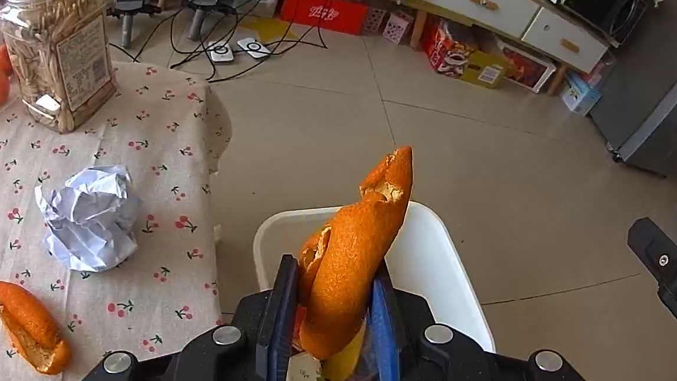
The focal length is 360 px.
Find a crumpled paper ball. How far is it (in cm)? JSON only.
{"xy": [90, 218], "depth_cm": 17.3}
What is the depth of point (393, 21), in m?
1.19
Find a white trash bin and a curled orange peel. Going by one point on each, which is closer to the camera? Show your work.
White trash bin: pixel (434, 248), depth ≈ 41.2 cm
Curled orange peel: pixel (352, 254), depth ≈ 10.4 cm
Depths: 10.4 < 41.2
Answer: curled orange peel
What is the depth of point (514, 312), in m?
0.68
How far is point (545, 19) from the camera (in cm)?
110.1
